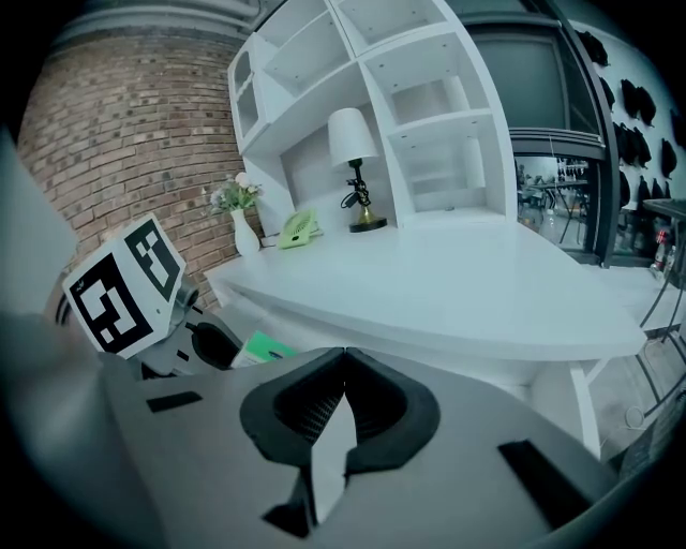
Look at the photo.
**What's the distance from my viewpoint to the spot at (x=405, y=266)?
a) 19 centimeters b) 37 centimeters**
a

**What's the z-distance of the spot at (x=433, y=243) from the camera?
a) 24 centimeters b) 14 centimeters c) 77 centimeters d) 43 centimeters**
a

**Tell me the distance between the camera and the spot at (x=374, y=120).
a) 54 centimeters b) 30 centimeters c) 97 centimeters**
a

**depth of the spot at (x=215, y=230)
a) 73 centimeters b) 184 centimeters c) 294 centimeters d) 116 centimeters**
a

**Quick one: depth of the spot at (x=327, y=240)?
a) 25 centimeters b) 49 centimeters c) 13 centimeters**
b

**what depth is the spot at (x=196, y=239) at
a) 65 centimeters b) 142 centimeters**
a

